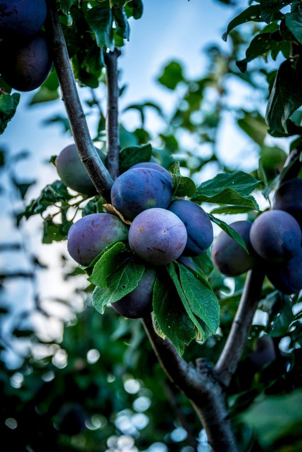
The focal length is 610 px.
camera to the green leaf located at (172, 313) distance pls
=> 44.8 cm
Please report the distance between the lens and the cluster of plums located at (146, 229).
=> 42.5 cm
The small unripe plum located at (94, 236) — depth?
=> 44.9 cm
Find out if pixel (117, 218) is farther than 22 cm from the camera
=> yes
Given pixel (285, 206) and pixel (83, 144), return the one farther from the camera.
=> pixel (285, 206)
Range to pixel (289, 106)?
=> 50.7 cm
